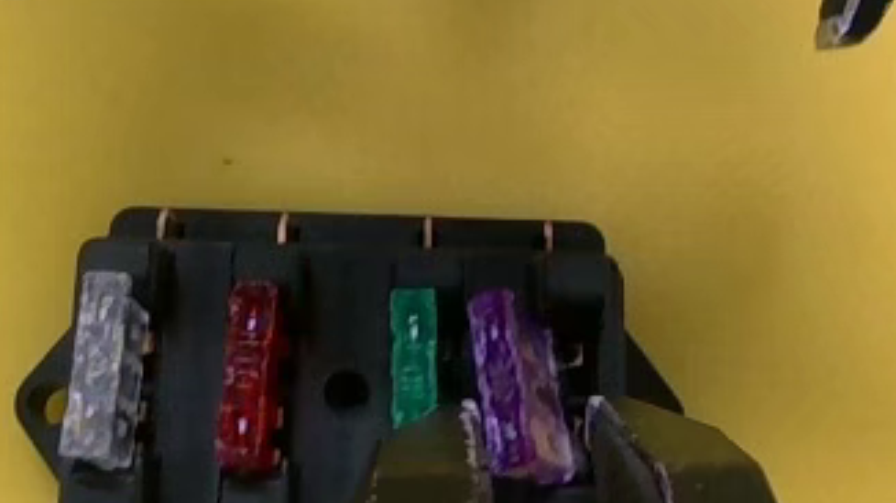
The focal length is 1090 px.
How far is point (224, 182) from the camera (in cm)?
14.3
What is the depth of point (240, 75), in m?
0.145
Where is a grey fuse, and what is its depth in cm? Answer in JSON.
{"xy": [111, 369], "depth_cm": 11.6}
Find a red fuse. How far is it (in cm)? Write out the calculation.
Pixel: (251, 375)
Endpoints: (246, 479), (258, 282)
Apparent size = √((258 − 246)² + (479 − 282)²) = 197 px
Actual size ≈ 2.3 cm
Distance from the camera = focal length × actual size / apparent size = 1090 × 2.3 / 197 = 12.7 cm
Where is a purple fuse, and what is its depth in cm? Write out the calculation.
Pixel: (509, 380)
Endpoints: (497, 290), (539, 481)
Apparent size = √((539 − 497)² + (481 − 290)²) = 196 px
Actual size ≈ 2.2 cm
Distance from the camera = focal length × actual size / apparent size = 1090 × 2.2 / 196 = 12.2 cm
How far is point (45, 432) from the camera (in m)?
0.131
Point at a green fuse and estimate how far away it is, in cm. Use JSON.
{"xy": [413, 353], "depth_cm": 12.4}
